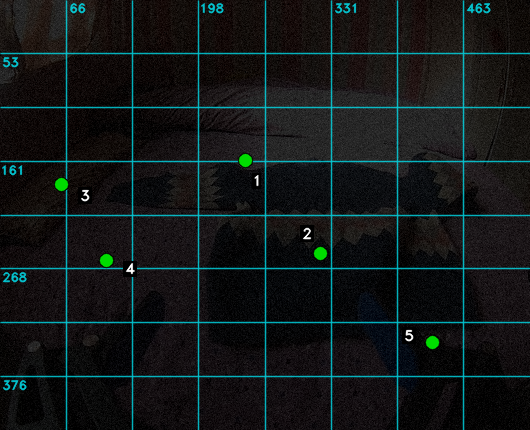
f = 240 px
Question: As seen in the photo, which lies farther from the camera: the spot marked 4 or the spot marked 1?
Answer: the spot marked 1

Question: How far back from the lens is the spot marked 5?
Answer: 6.2 cm

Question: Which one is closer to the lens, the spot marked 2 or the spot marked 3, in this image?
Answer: the spot marked 2

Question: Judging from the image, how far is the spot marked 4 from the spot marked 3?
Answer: 41.3 cm

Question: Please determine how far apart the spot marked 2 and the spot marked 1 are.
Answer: 46.7 cm

